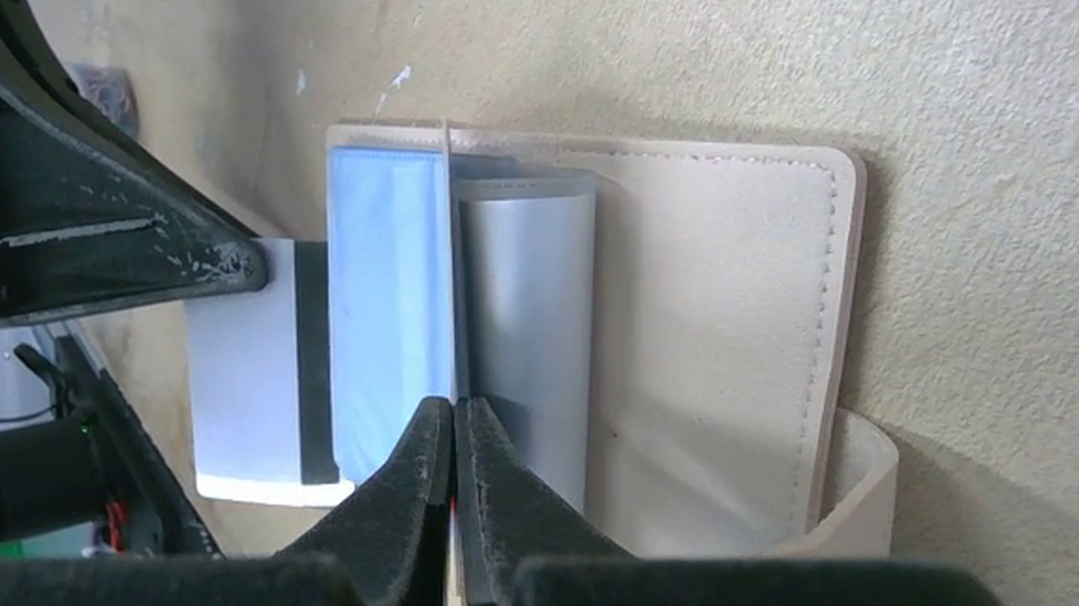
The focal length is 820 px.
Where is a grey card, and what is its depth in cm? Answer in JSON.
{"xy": [524, 316], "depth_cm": 15.7}
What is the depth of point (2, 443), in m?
0.434
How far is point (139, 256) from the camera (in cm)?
23.5
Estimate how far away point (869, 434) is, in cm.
12.6
